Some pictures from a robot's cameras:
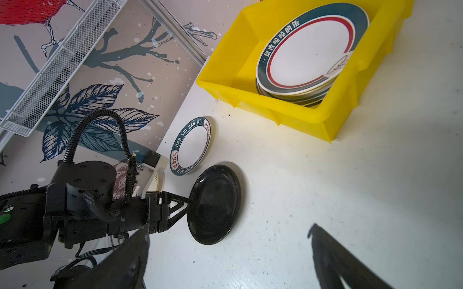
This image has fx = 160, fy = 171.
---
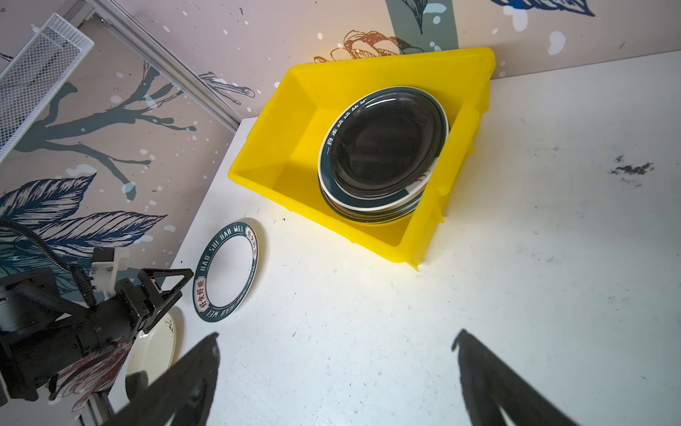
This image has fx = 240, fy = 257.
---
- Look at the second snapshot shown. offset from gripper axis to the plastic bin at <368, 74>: Right: 2 inches, up: 4 inches.
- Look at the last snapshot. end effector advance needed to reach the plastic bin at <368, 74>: 14 inches.
